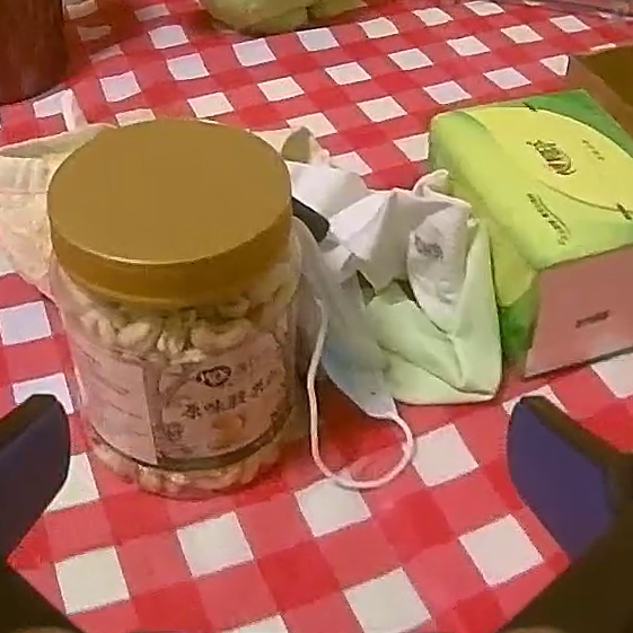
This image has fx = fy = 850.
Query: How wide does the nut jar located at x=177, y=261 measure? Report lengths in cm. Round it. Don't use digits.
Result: Nine centimetres
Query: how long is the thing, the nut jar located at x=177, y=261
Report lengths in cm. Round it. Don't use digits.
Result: Sixteen centimetres
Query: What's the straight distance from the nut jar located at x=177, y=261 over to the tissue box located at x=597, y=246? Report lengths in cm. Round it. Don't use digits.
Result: Nineteen centimetres
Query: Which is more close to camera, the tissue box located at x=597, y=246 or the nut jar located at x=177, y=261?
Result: The nut jar
